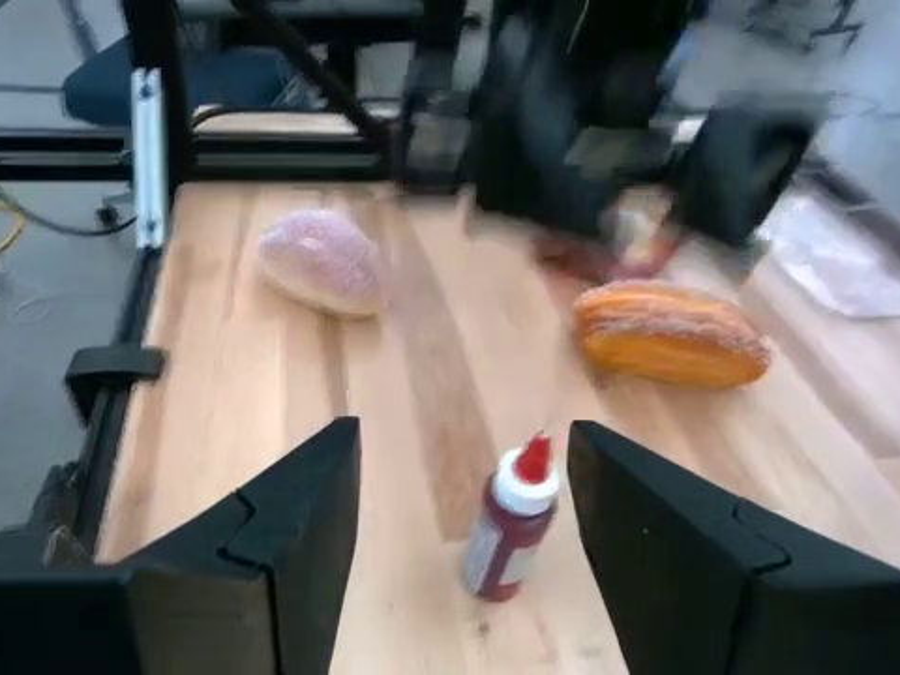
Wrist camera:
**Wrist camera view: which way, up or down, to aim the gripper at the small sauce bottle?**
down

**By how much, and which way, is the golden bread roll at [660, 330] off to the side of the gripper? Round it.**
right: 0.16 m

**The white label at [486, 535] - up or down from the gripper's centerline in the wrist image?**
down

**What is the depth gap between the gripper fingertips and the small sauce bottle, along the approach direction only? Round it.**
about 0.13 m

**Should you shift left or right to be lined up with the small sauce bottle?**
right

**Tell me the along-axis distance from the gripper's tips to the white label at [486, 535]. Round it.**
about 0.14 m

